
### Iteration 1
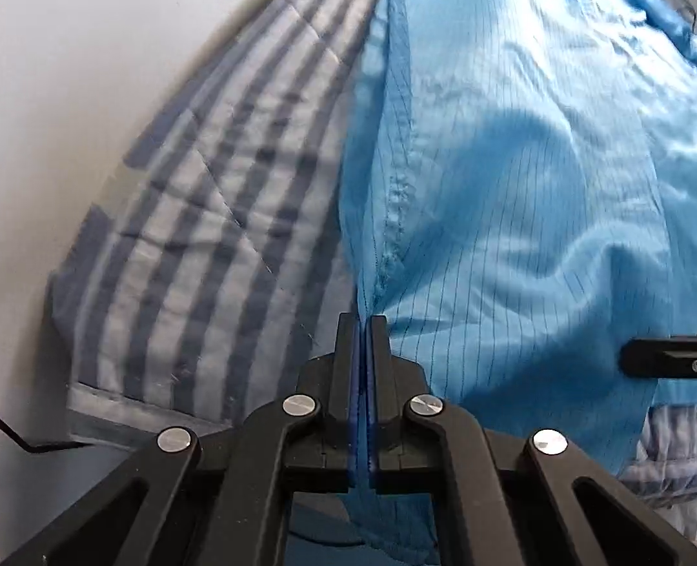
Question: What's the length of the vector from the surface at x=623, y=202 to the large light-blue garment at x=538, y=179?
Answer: 6.5 centimeters

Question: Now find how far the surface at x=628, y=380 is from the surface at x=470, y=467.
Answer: 13.6 centimeters

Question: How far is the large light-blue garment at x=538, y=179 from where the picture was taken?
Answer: 19.7 centimeters

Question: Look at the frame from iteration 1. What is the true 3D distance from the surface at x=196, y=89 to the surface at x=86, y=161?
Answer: 9.3 centimeters


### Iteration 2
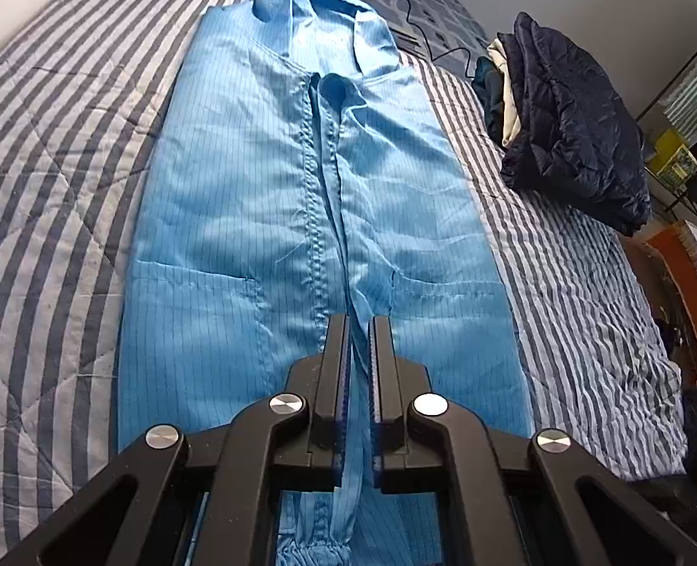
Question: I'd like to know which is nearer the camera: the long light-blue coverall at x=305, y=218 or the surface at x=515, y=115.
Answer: The long light-blue coverall at x=305, y=218

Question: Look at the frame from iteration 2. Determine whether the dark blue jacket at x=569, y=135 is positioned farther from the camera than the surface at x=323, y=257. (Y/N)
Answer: Y

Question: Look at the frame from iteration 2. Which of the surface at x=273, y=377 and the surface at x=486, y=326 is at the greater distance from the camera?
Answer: The surface at x=486, y=326

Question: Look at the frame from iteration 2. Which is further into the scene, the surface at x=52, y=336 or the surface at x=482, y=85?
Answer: The surface at x=482, y=85

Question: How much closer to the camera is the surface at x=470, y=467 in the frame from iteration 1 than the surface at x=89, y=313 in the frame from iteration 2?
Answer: 14.2 centimeters

